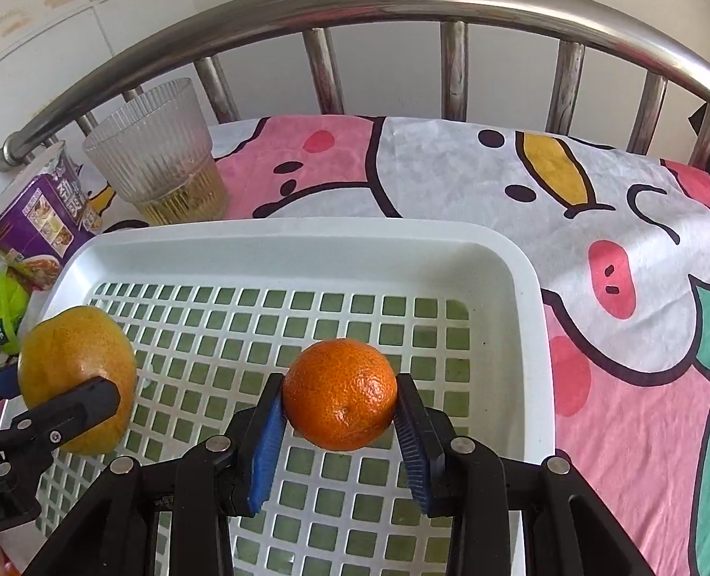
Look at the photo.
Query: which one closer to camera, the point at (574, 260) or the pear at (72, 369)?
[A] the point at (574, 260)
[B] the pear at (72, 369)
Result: [B] the pear at (72, 369)
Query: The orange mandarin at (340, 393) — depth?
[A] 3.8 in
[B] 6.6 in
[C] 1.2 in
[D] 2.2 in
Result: [A] 3.8 in
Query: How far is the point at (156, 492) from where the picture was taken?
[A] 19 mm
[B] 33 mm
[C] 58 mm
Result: [C] 58 mm
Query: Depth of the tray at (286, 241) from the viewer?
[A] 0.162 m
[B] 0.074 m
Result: [A] 0.162 m
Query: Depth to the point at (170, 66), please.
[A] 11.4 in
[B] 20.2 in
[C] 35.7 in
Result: [A] 11.4 in
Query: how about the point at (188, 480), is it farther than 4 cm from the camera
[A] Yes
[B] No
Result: [A] Yes
